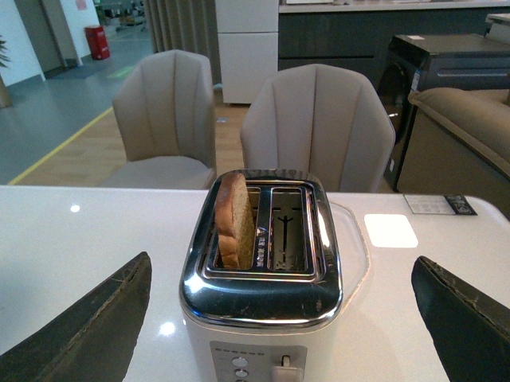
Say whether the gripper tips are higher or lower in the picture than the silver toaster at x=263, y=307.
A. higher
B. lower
A
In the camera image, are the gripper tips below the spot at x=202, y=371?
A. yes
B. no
B
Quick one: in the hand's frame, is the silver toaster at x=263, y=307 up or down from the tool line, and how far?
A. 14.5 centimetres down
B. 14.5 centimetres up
A
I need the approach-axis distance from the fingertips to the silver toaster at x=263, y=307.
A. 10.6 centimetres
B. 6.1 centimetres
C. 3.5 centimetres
A
